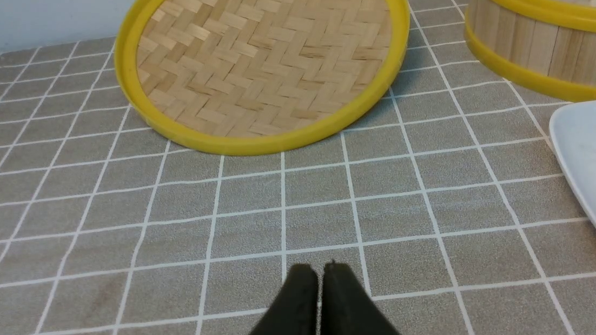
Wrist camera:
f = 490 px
- distance from camera to the spot at x=80, y=74: 50.6 cm
- front-most of the spot at x=482, y=142, the spot at x=197, y=60: the spot at x=482, y=142
- farther from viewpoint the spot at x=224, y=142 vs the spot at x=590, y=177: the spot at x=224, y=142
- the spot at x=555, y=144 observed depth: 30.1 cm
- depth of the spot at x=495, y=190: 31.5 cm
- d(the spot at x=590, y=177, the spot at x=224, y=142): 24.9 cm
